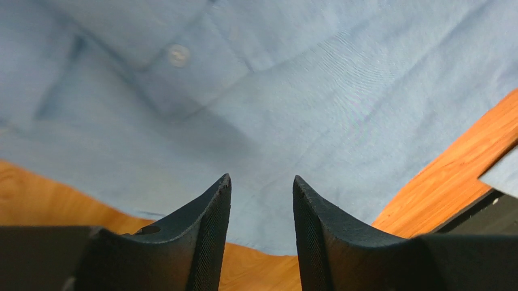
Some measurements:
How much left-right adjustment before the fingers are lined up with the cloth at pixel (328, 90) (centimetres)? Digits only. Use signs: + is right. +4.7
Tell me how much farther the gripper must advance to line up with the cloth at pixel (328, 90). Answer in centimetres. Digits only. 7.0
